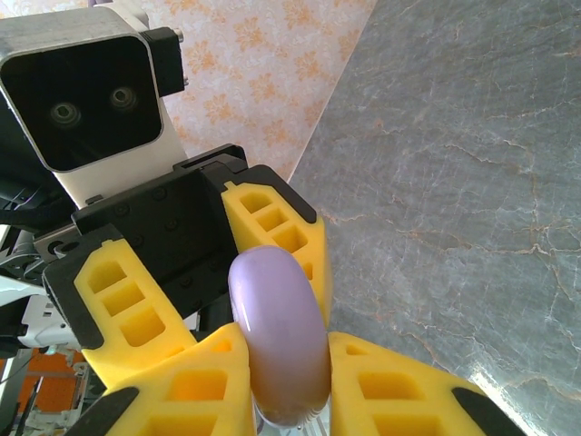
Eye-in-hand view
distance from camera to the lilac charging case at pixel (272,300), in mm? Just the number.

82

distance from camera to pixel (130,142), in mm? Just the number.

131

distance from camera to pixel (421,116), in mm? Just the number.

422

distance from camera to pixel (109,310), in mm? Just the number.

105

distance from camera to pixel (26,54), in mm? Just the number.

93

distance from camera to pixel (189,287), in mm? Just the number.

164

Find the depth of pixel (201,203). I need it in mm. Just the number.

158

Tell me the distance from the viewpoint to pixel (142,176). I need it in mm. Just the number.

153

